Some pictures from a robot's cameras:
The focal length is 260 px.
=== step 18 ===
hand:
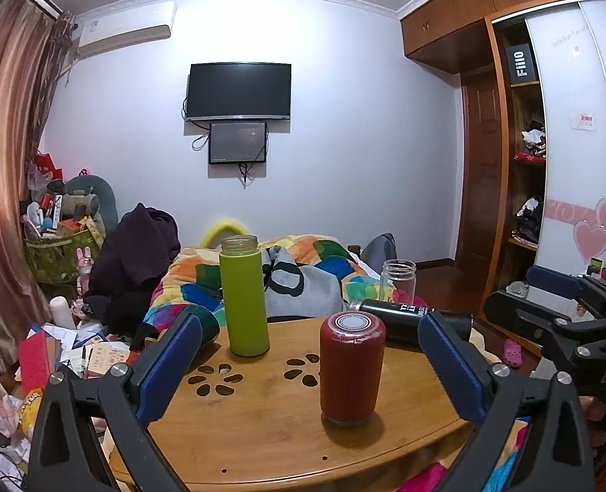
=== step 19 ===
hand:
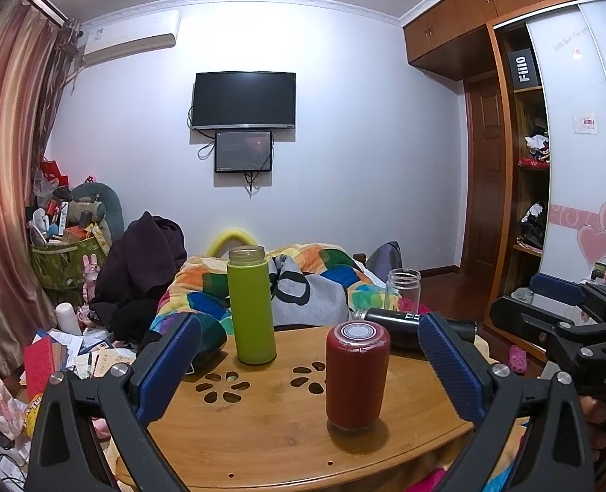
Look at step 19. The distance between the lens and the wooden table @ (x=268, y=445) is 0.2 m.
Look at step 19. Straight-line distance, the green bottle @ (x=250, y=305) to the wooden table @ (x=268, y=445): 0.2 m.
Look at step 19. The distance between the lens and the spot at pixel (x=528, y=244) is 1.2 m.
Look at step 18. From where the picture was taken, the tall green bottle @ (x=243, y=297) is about 0.4 m away.
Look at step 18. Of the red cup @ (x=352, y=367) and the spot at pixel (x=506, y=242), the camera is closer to the red cup @ (x=352, y=367).
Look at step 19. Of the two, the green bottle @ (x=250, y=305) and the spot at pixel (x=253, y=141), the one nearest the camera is the green bottle @ (x=250, y=305).
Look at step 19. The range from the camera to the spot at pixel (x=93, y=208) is 1.4 m.
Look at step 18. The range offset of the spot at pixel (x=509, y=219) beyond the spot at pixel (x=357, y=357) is 1.0 m.
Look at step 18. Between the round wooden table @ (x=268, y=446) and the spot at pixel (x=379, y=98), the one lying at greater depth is the spot at pixel (x=379, y=98).
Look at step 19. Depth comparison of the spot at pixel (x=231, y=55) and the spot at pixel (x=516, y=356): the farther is the spot at pixel (x=231, y=55).
